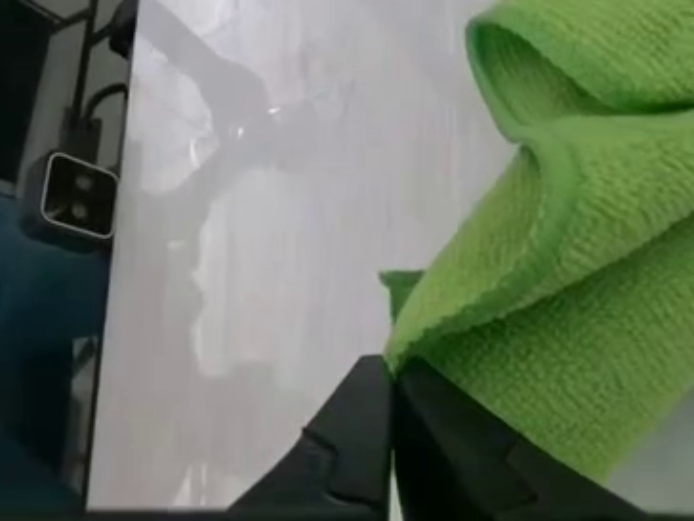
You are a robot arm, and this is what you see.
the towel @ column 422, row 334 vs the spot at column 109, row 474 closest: towel @ column 422, row 334
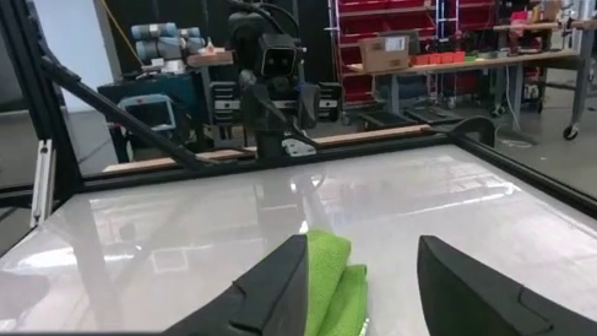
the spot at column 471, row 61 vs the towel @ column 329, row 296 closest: towel @ column 329, row 296
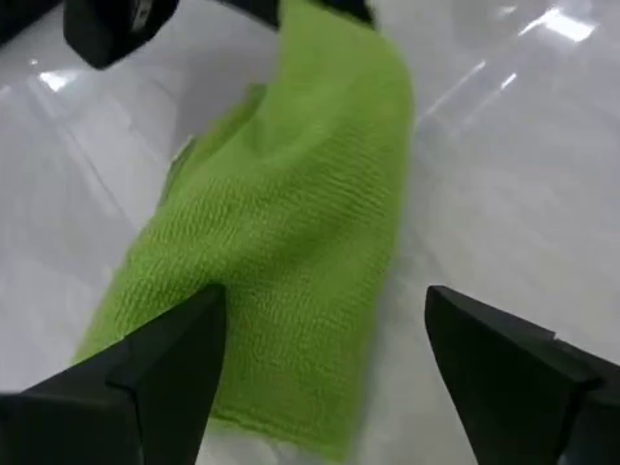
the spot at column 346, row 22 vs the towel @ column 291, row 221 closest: towel @ column 291, row 221
